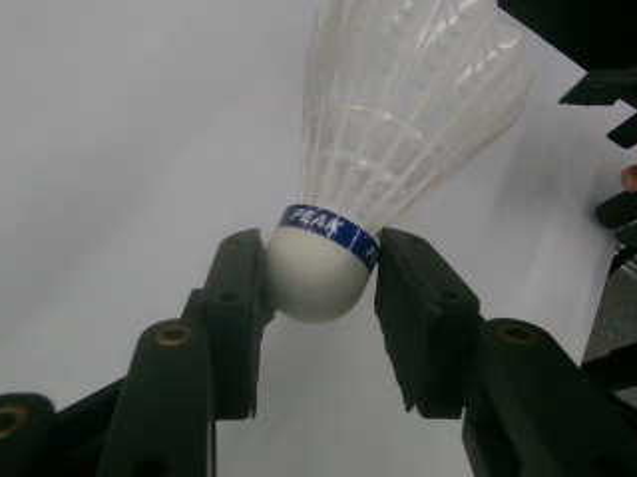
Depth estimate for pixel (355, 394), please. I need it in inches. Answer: 10.1 in
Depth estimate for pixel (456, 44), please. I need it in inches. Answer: 3.9 in
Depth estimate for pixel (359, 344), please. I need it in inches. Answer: 10.6 in
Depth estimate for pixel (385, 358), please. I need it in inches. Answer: 10.7 in
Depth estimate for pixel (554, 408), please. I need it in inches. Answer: 2.3 in
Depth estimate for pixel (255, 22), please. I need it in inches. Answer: 13.0 in
